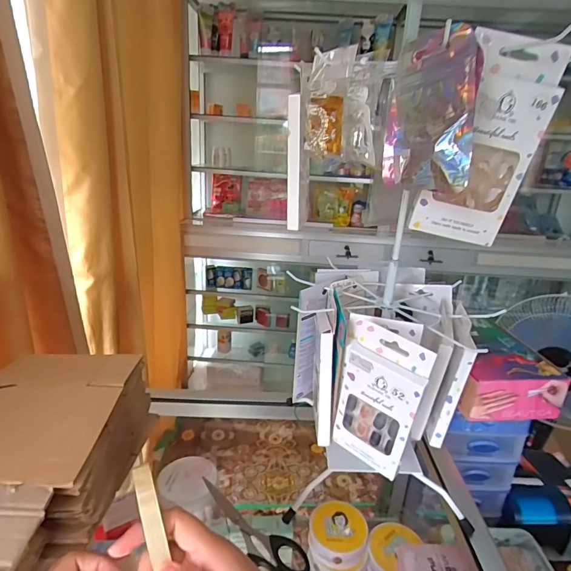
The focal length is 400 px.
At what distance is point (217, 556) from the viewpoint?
27.1 centimetres

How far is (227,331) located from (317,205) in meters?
0.774

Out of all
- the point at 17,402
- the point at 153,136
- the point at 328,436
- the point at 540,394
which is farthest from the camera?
the point at 153,136

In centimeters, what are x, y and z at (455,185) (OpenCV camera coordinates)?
(10.8, -6.4, 25.3)

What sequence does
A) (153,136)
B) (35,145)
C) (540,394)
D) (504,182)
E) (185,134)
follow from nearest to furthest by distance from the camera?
1. (504,182)
2. (540,394)
3. (35,145)
4. (153,136)
5. (185,134)

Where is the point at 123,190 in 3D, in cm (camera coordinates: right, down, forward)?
(-46.6, -27.5, 114.4)

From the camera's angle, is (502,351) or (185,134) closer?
(502,351)

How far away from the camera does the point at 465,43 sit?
231mm

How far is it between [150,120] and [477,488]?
53.56 inches

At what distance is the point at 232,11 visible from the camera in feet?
5.417

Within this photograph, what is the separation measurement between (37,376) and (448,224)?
1.590 ft

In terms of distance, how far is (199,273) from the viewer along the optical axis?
2.162 meters

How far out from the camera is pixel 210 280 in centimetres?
193.1

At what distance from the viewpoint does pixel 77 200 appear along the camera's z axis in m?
1.041

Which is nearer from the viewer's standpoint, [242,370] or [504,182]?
[504,182]

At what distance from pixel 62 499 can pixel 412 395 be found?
0.320 m

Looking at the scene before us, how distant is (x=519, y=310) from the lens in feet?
4.715

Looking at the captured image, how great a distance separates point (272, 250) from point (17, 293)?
1158 mm

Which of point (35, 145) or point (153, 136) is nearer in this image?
point (35, 145)

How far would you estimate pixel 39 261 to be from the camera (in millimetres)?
880

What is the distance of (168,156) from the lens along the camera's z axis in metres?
1.520

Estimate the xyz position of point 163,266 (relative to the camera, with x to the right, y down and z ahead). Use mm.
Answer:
(-465, -73, 1512)

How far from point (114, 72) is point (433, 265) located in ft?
4.639
